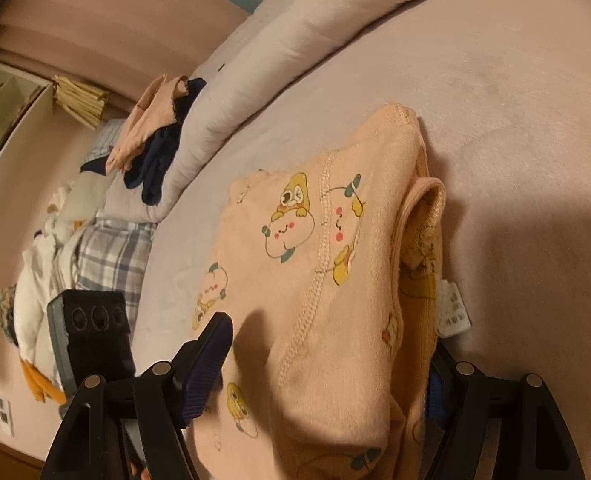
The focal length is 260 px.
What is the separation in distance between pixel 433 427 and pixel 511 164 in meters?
0.094

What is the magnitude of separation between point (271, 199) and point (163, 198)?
480 millimetres

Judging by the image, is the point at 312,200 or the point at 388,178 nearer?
the point at 388,178

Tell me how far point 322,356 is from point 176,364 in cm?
5.1

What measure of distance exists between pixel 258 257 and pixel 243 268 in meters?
0.012

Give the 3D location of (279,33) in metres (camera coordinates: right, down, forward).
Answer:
(-0.018, -0.191, 0.187)

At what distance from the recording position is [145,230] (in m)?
0.635

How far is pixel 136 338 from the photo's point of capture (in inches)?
19.32

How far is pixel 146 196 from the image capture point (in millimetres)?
514

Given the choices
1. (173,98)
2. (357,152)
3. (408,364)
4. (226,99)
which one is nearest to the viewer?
(408,364)

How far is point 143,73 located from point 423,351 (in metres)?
1.229

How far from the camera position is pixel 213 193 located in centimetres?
31.8

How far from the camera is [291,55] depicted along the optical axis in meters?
0.200

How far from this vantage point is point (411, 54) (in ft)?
0.396

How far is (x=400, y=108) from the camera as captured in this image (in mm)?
94

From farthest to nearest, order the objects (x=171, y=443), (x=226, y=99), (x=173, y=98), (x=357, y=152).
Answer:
1. (x=173, y=98)
2. (x=226, y=99)
3. (x=357, y=152)
4. (x=171, y=443)

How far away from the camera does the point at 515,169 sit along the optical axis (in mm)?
65

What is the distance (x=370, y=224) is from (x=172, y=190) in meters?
0.512

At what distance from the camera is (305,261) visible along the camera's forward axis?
99 millimetres

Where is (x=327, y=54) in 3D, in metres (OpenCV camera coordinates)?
(0.027, -0.173, 0.198)

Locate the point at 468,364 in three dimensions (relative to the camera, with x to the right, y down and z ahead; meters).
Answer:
(0.051, 0.038, 0.060)

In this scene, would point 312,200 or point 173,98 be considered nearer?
point 312,200

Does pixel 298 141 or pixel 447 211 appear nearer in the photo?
pixel 447 211
